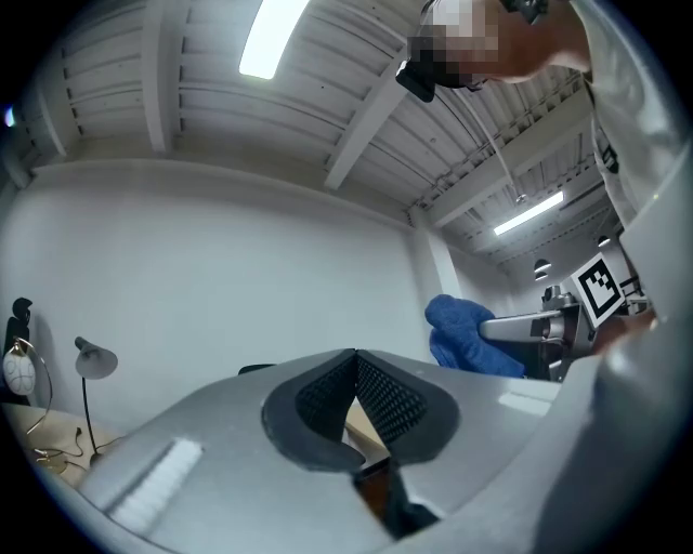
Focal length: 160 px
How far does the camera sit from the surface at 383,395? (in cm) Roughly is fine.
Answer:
It's about 8 centimetres away.
